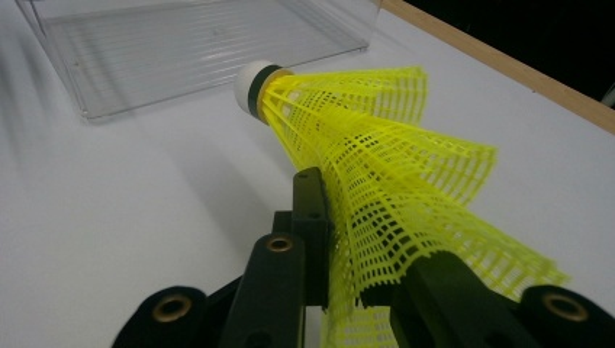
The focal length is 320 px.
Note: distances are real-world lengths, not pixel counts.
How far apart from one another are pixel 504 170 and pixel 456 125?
0.050 m

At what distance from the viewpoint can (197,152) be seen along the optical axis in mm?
198

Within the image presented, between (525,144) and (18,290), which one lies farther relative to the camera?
(525,144)

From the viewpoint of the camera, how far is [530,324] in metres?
0.054

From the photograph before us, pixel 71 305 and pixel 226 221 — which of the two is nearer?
pixel 71 305

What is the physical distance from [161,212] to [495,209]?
0.652ft

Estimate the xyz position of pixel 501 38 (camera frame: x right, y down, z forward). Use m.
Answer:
(0.900, -0.628, 1.450)

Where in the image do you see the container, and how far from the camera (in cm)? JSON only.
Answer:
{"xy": [202, 44], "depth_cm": 28.2}

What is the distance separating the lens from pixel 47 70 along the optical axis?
0.765 feet

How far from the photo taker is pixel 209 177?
0.187 m

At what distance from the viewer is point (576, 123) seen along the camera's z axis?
10.69 inches

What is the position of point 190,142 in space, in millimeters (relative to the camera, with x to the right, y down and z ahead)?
(-75, -20, 204)

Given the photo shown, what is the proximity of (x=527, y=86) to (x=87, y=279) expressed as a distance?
1.375 feet

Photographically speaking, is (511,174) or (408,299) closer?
(408,299)

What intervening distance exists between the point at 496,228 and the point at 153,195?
20.1 cm

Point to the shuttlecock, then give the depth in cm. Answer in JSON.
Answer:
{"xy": [377, 167], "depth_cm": 8.3}

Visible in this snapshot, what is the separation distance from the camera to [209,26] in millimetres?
304

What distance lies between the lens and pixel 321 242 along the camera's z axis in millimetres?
74

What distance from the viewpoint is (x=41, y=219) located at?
6.20 inches
